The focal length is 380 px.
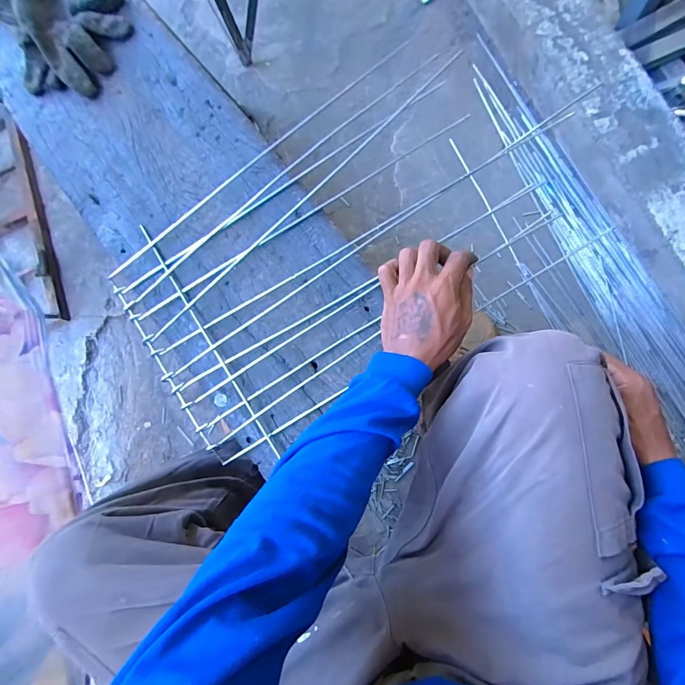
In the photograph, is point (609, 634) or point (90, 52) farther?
point (90, 52)

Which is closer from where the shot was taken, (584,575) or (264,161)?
(584,575)

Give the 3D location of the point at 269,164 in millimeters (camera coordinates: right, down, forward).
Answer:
(-87, -218, 491)

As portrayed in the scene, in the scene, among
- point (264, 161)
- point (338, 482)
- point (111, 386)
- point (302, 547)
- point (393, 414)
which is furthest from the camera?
point (111, 386)

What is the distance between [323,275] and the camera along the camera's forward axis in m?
0.453

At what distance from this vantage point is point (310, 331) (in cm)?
44.6

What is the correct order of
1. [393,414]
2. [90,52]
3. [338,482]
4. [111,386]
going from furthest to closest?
[111,386]
[90,52]
[393,414]
[338,482]

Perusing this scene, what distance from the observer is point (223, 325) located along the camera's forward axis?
1.532 feet

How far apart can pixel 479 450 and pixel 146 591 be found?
1.109ft

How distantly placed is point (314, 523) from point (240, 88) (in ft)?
3.551

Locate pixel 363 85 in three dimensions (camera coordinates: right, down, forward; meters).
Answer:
(0.057, -0.612, 0.947)

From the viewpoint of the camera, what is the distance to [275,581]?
0.796 feet

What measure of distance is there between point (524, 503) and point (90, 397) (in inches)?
40.47

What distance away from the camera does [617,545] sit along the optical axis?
275mm

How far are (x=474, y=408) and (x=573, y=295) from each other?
0.583 meters

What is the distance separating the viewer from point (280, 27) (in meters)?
1.021

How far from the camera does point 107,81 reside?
1.836ft

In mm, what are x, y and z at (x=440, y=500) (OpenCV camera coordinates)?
(105, 168, 378)

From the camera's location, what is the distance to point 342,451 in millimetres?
301

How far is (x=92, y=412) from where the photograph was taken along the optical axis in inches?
37.94

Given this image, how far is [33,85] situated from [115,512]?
58.9cm

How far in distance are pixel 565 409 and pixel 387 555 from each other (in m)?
0.255

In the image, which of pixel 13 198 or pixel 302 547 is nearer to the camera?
pixel 302 547
